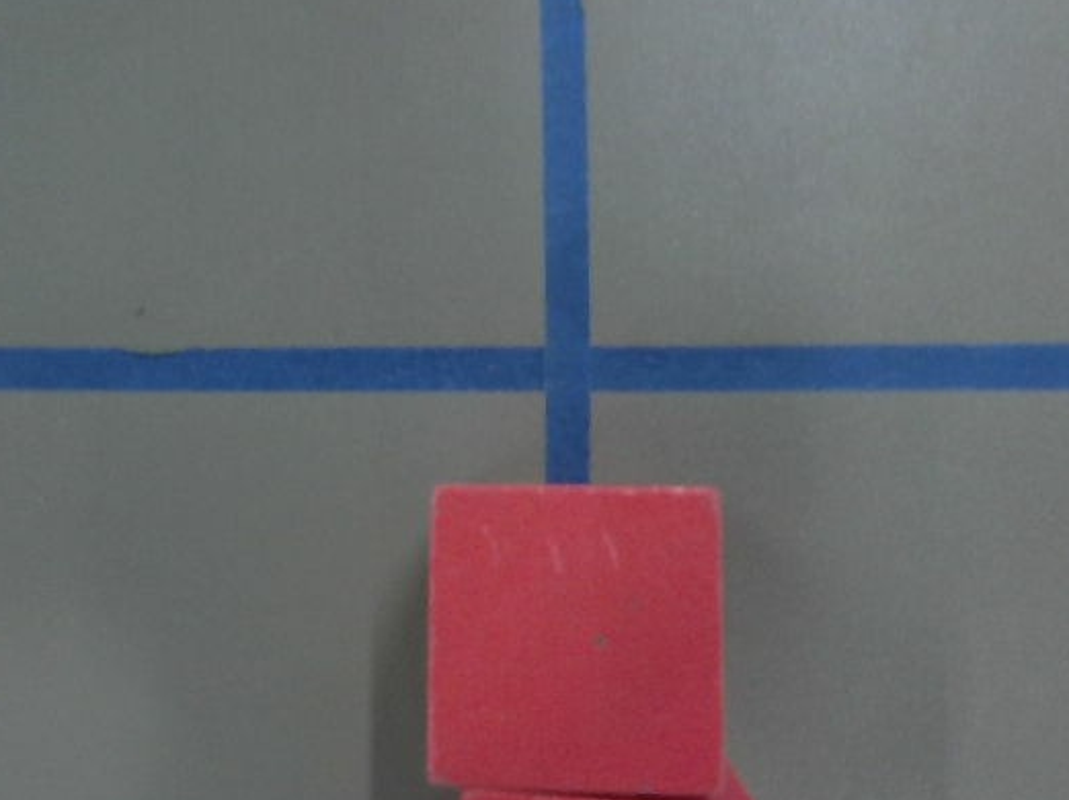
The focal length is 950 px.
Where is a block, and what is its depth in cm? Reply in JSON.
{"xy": [575, 655], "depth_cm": 16.0}
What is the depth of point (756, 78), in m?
0.211
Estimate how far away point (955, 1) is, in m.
0.208
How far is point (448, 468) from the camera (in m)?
0.213
